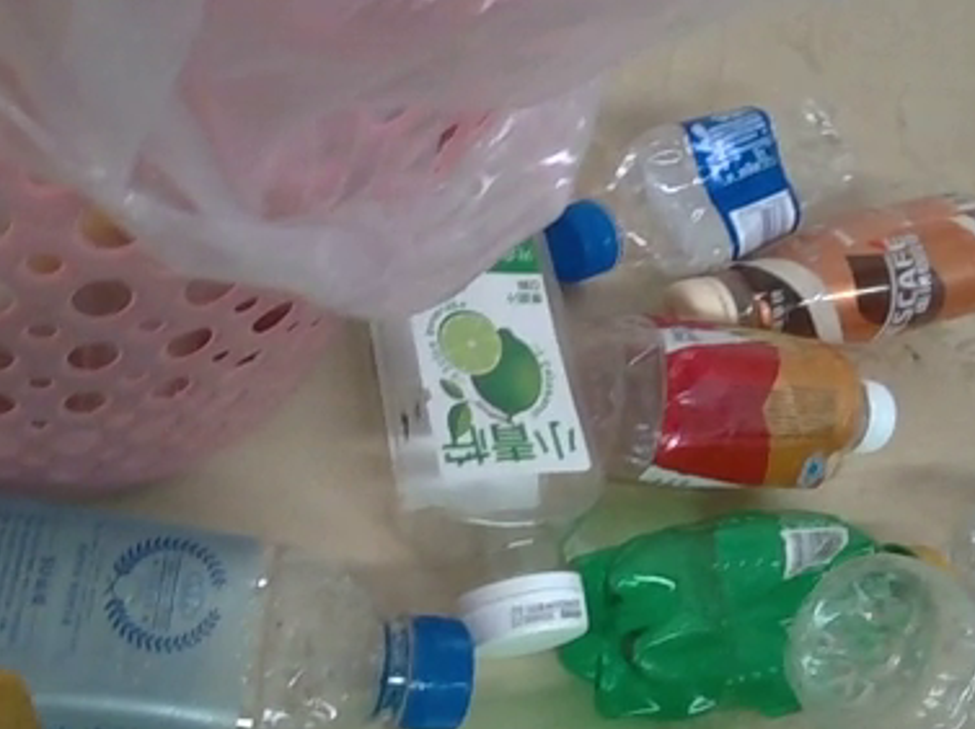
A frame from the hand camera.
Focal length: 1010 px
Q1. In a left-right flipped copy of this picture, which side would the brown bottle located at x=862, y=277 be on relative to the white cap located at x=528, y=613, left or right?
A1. left

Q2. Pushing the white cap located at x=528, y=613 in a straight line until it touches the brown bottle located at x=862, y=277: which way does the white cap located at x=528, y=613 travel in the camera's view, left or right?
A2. right

